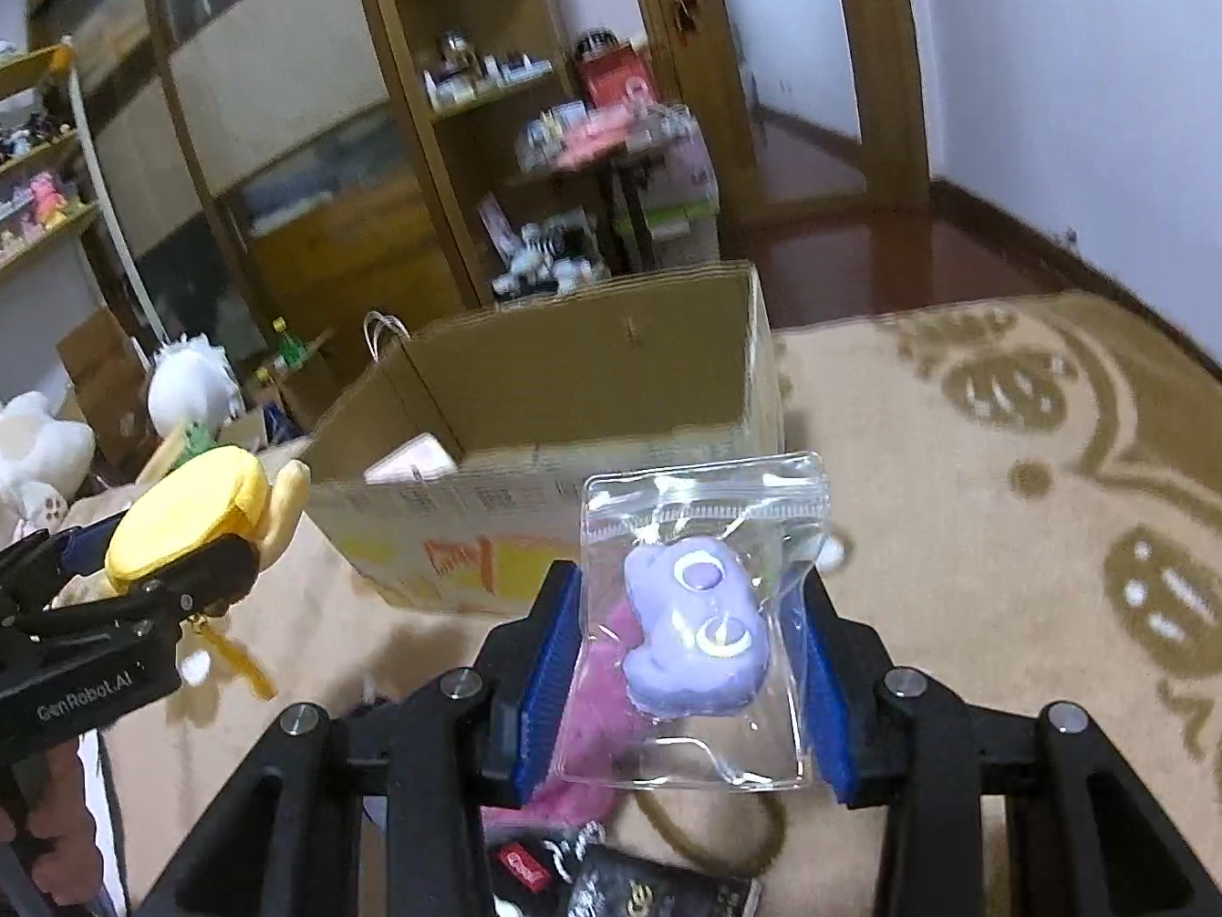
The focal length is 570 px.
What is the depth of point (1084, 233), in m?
1.116
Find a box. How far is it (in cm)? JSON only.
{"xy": [636, 372], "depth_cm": 33.8}
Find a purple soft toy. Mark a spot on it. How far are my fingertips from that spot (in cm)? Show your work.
Where the fingertips would meet: at (688, 588), depth ≈ 12.9 cm
Purple soft toy: at (702, 661), depth ≈ 9.7 cm
Forward = object depth - fingertip depth = 9.7 - 12.9 = -3.2 cm
Right of the fingertips ≈ 0.2 cm
Down from the fingertips ≈ 0.5 cm
Total distance = √(forward² + right² + down²) = √((-3.2)² + 0.2² + 0.5²) = 3.2 cm
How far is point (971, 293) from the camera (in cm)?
134.8
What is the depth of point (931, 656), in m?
0.209
